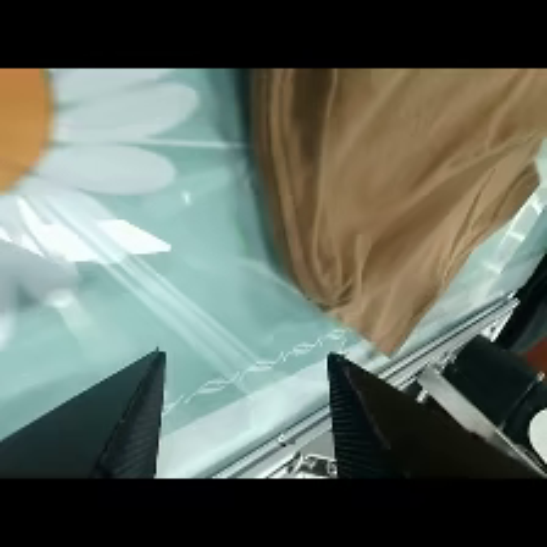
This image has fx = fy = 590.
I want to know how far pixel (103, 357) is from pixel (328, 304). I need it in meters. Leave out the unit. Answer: 0.14
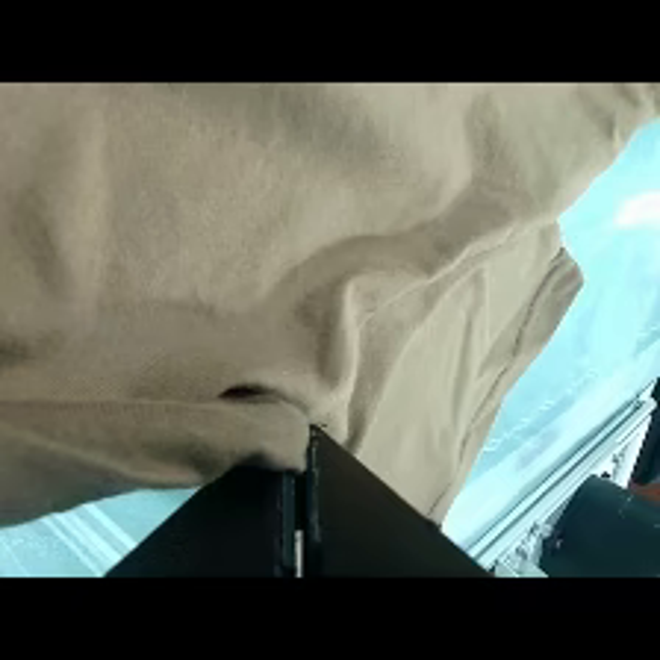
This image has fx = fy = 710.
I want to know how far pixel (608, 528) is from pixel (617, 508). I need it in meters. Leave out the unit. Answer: 0.02
